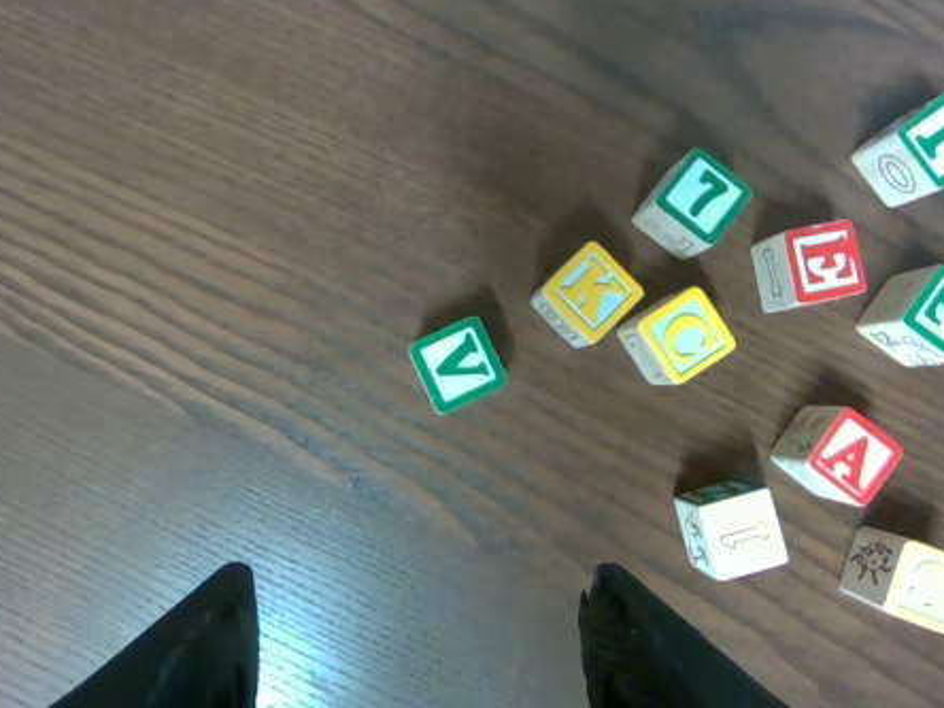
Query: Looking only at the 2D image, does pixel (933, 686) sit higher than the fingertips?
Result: no
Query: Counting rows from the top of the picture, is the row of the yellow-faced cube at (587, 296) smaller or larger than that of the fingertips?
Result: smaller
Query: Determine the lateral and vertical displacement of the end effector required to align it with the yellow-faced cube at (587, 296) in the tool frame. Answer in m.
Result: 0.068 m right, 0.025 m down
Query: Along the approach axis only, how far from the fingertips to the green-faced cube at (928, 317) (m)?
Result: 0.181 m
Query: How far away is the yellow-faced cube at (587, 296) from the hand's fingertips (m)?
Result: 0.197 m
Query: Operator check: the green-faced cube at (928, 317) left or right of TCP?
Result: right
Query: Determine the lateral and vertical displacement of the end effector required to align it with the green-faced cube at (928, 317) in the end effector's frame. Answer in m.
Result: 0.204 m right, 0.032 m down
